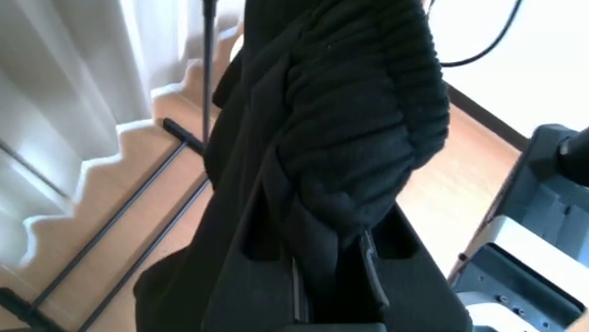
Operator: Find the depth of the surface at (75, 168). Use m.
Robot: 1.212 m
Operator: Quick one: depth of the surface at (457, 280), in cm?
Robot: 49.8 cm
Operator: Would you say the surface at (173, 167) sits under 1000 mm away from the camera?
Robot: no
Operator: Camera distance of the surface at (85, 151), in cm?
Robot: 121.0 cm
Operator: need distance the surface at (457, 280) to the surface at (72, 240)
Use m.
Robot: 1.218 m
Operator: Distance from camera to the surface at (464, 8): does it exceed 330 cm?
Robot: no
